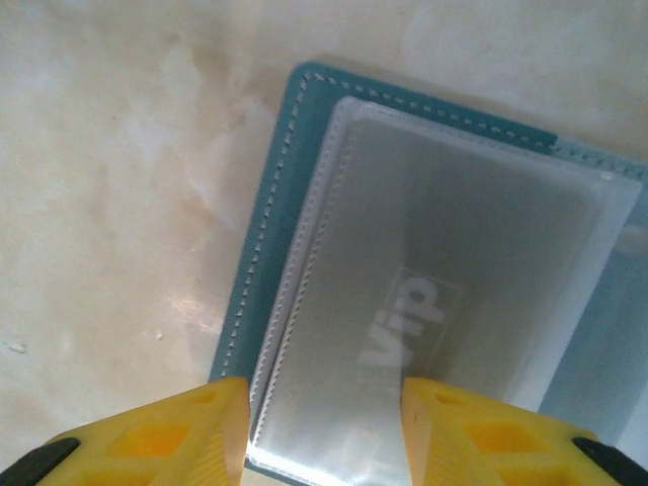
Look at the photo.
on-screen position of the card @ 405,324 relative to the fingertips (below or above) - above
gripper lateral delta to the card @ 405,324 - right: 0.018 m
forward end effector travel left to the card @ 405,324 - 0.006 m
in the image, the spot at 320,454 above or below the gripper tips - below
